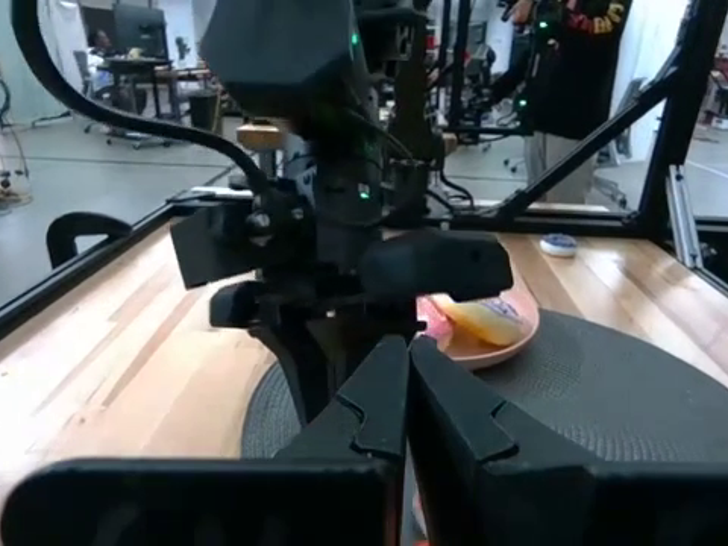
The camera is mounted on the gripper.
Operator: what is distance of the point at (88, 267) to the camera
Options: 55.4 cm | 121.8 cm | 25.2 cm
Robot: 55.4 cm
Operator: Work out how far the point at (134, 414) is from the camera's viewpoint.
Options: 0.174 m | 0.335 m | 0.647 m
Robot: 0.335 m
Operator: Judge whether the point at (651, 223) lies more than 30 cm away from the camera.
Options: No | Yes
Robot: Yes
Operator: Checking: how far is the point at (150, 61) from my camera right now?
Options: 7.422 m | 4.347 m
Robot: 4.347 m
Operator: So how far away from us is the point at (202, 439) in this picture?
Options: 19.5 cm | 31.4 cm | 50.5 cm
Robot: 31.4 cm
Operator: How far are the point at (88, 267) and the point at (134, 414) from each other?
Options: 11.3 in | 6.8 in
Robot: 11.3 in
